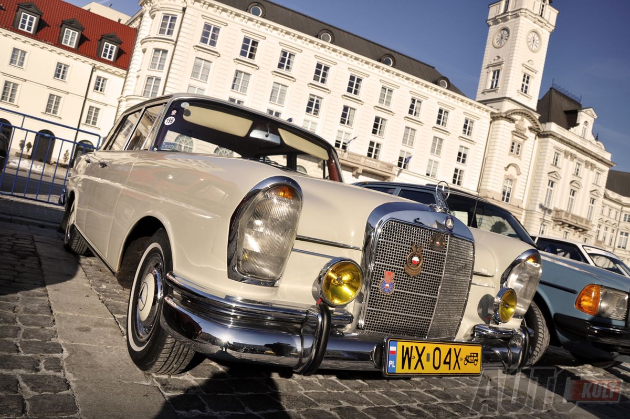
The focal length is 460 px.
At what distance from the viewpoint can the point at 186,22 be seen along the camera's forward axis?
104ft

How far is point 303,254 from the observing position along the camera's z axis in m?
2.26

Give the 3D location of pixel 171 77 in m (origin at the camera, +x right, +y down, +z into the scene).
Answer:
(-10.00, -9.18, 31.91)

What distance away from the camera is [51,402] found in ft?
6.66

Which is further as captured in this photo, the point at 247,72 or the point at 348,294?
the point at 247,72

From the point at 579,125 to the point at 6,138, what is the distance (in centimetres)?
5247

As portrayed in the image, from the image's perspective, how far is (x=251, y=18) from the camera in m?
33.2

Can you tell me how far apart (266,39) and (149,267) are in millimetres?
33873

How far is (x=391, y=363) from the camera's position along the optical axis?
7.50 feet

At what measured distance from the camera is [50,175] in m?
20.5

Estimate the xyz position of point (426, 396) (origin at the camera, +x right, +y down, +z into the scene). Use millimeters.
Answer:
(831, 1389, 3414)

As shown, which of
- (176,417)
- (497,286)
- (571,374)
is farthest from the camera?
(571,374)

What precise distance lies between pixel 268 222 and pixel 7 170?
18492 millimetres

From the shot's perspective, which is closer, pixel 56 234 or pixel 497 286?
pixel 497 286

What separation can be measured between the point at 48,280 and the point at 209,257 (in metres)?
2.62

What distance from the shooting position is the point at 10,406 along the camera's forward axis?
1.94 meters

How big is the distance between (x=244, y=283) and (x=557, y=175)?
163ft

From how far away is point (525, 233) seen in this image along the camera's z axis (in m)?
5.38

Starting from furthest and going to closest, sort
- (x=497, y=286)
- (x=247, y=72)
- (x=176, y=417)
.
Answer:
(x=247, y=72) → (x=497, y=286) → (x=176, y=417)

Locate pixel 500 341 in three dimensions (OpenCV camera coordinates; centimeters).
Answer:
(118, 84, 292)

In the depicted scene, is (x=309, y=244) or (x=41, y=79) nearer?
(x=309, y=244)

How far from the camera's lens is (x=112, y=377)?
2.41 meters

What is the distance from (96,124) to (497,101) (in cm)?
3573
